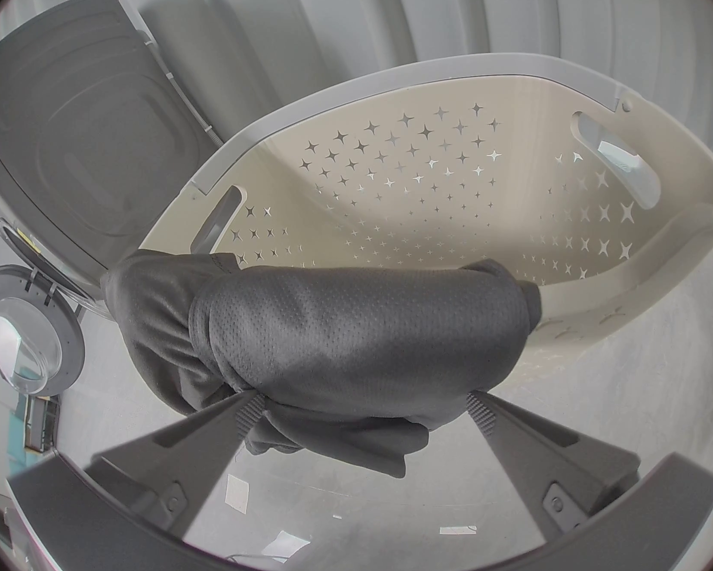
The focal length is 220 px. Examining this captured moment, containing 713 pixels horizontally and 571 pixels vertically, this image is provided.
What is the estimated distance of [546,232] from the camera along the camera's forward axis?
0.22m

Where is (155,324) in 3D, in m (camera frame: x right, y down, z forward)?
(-0.087, 0.018, 0.077)

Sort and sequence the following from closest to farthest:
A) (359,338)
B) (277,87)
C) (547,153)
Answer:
(359,338), (547,153), (277,87)

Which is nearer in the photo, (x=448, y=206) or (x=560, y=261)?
(x=560, y=261)

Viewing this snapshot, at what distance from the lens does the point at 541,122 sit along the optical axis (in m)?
0.15

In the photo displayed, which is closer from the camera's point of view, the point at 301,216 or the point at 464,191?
the point at 464,191

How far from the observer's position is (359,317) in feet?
0.24

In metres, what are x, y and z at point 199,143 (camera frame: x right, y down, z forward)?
(-0.338, -0.301, 0.365)

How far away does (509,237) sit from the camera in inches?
11.66

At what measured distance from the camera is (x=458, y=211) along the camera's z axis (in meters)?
0.30

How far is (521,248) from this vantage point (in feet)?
0.93

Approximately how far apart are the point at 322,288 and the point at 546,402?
0.39 m

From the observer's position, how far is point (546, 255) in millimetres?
226

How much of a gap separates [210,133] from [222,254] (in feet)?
1.51

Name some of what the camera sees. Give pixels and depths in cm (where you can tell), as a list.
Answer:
- basket [480,70]
- garment [360,328]: 7.1 cm

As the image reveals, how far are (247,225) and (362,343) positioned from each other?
25.0 cm

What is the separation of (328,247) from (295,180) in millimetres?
133

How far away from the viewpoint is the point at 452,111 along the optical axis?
19.3cm
